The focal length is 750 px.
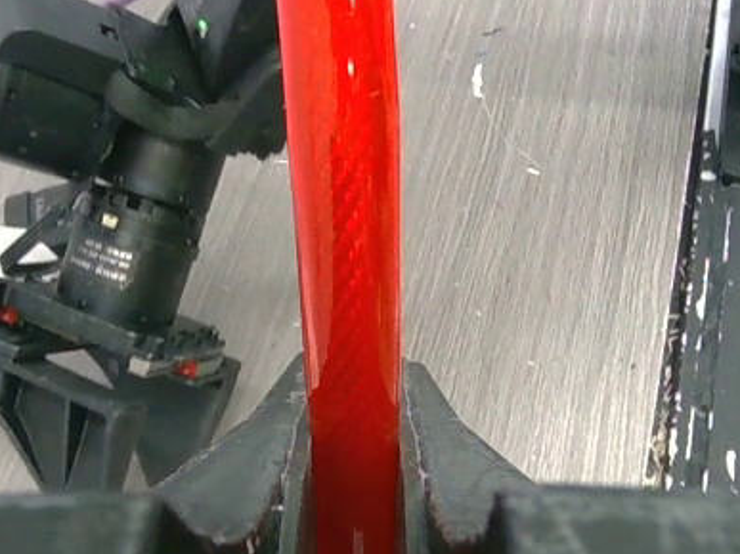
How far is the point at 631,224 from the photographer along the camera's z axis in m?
0.470

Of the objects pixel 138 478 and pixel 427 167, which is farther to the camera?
pixel 427 167

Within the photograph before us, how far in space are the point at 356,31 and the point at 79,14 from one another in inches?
10.07

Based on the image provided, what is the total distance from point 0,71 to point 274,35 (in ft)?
0.332

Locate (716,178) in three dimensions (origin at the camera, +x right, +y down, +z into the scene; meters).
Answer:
(0.221, -0.063, 0.479)

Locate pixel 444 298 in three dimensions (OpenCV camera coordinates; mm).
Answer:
(46, 14, 462)

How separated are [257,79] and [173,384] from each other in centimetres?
17.0

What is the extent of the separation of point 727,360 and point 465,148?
0.216 meters

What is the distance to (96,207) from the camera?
33.2 centimetres

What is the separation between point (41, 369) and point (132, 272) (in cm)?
5.6

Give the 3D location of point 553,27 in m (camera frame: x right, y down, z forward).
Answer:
(0.138, -0.187, 0.565)

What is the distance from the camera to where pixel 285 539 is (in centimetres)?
7.4

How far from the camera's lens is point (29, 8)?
273mm

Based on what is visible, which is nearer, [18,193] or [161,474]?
[161,474]

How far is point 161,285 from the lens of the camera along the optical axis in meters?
0.339

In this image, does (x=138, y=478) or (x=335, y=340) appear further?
(x=138, y=478)

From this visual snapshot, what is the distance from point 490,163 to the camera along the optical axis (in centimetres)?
50.9

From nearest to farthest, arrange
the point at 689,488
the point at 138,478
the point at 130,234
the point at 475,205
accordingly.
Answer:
the point at 130,234 → the point at 689,488 → the point at 138,478 → the point at 475,205

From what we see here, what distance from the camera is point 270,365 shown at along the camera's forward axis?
45.5cm

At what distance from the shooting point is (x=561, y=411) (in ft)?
1.365

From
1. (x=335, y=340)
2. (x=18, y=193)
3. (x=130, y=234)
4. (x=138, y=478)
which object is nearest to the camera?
(x=335, y=340)

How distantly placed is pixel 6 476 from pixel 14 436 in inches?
6.12

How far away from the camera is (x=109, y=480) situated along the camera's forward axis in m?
0.302
